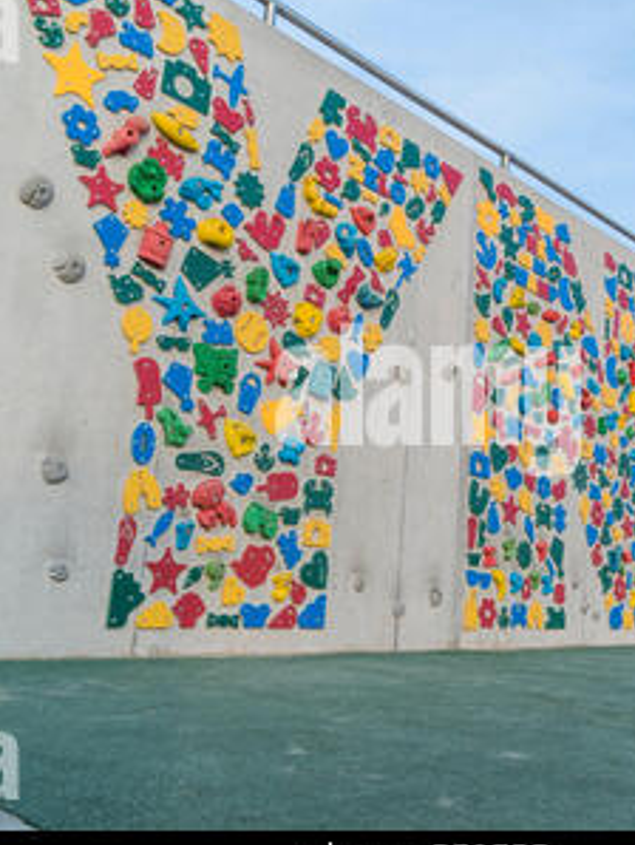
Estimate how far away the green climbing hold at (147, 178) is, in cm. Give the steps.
Edge pixels: (147, 157), (148, 204)
Actual size ≈ 22.4 cm
Size in the image = √((148 - 147)² + (204 - 157)²) = 47 px
Focal length ≈ 790 px
Depth = focal length · actual size / size in the image = 790 · 22.4 / 47 = 376.5 cm
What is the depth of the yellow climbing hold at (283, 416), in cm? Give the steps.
Edge pixels: (260, 410), (300, 410)
Actual size ≈ 21.1 cm
Size in the image = 300 - 260 = 40 px
Depth = focal length · actual size / size in the image = 790 · 21.1 / 40 = 416.7 cm
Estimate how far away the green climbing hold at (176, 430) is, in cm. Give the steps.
Edge pixels: (167, 406), (182, 447)
Actual size ≈ 20.3 cm
Size in the image = √((182 - 167)² + (447 - 406)²) = 44 px
Depth = focal length · actual size / size in the image = 790 · 20.3 / 44 = 364.5 cm
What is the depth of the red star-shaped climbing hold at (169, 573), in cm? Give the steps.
Edge pixels: (169, 548), (169, 592)
Actual size ≈ 20.1 cm
Size in the image = 592 - 548 = 44 px
Depth = focal length · actual size / size in the image = 790 · 20.1 / 44 = 360.9 cm
